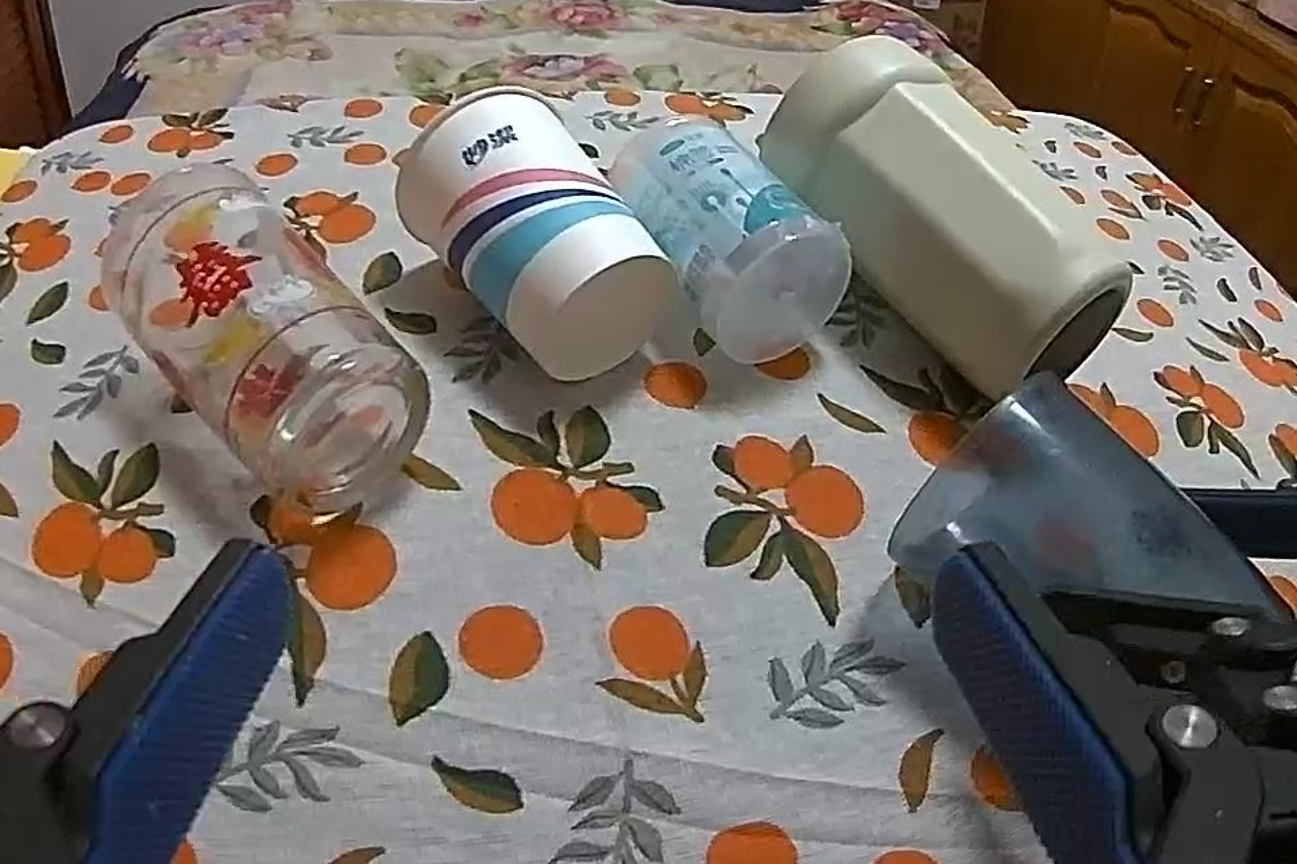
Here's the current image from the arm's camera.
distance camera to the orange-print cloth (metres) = 0.161
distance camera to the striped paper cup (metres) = 0.259
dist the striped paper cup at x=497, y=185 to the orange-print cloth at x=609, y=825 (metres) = 0.187
